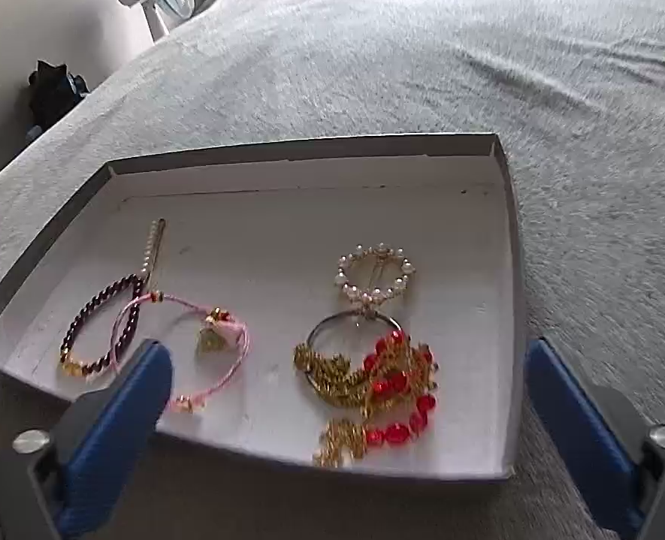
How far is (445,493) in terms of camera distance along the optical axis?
0.473 feet

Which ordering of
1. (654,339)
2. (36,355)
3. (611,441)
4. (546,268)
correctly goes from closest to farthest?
(611,441), (654,339), (546,268), (36,355)

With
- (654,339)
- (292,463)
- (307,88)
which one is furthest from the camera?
(307,88)

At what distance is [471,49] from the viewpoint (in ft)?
1.332

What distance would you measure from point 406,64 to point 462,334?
311 millimetres

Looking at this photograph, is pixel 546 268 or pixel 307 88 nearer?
pixel 546 268

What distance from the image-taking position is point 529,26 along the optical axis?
1.397ft

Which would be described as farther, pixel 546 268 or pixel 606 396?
pixel 546 268

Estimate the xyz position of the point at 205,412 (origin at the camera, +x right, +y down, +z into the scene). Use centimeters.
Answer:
(-5.8, 6.7, 20.1)

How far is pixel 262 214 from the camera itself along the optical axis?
29.3cm

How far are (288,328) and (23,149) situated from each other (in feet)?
5.113

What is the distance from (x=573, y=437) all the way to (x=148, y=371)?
0.317 feet

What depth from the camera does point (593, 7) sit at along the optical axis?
43.1 centimetres

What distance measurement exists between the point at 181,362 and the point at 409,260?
0.129 metres

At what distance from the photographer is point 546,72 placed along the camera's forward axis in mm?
350

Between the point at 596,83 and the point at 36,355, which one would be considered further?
the point at 596,83

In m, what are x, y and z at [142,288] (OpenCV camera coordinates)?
(-0.116, 0.013, 0.266)

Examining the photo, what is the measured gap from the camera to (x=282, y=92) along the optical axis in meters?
0.426

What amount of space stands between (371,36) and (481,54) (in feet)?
0.487

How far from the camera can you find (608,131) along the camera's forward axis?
26.9 centimetres

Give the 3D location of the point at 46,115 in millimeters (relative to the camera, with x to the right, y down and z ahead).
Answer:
(-936, -475, 1234)

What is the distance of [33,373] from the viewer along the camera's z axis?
23.2 cm

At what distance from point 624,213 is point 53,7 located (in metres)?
1.819
